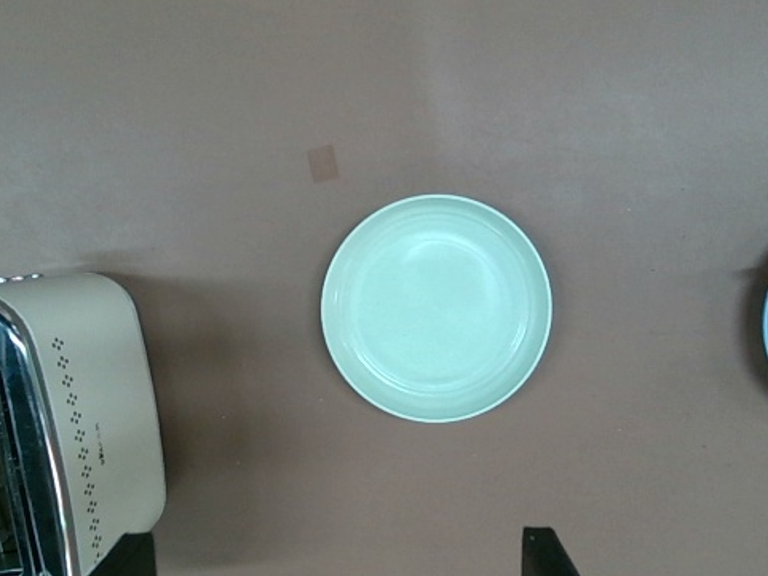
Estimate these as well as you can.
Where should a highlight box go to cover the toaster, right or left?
left
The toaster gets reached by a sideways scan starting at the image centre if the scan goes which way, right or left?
left
